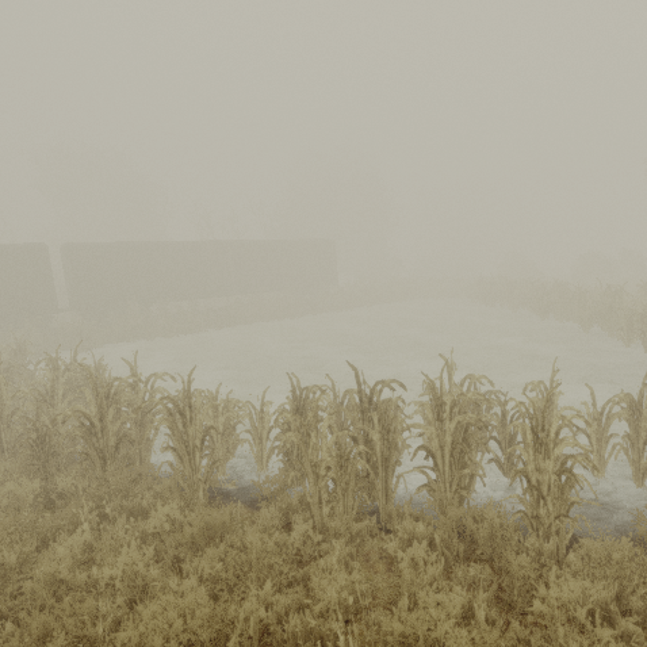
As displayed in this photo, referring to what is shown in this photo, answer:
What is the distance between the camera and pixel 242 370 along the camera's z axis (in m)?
17.6

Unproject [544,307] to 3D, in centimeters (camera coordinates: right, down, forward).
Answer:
(1083, -76, 2028)

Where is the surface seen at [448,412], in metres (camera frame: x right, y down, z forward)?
(1.48, 1.04, 4.95)

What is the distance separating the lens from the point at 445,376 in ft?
43.7

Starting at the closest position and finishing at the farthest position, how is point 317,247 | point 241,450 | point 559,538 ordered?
point 559,538
point 241,450
point 317,247

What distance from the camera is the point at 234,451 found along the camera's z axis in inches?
312

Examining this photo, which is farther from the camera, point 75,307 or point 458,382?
point 75,307

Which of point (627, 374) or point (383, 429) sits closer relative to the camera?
point (383, 429)

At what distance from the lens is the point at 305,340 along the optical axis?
23.1m

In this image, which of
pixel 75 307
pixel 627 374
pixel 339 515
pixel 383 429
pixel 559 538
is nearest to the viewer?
pixel 559 538

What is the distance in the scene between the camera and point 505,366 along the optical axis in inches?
536

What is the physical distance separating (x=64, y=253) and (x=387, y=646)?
29.1 metres

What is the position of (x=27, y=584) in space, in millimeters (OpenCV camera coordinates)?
(-2691, 2395, 4164)

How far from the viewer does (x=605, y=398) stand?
31.6 ft

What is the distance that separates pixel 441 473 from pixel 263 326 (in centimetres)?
2514

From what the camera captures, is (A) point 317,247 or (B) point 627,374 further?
(A) point 317,247

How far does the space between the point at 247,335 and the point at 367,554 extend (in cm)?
2261

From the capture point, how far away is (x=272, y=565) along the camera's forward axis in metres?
4.39
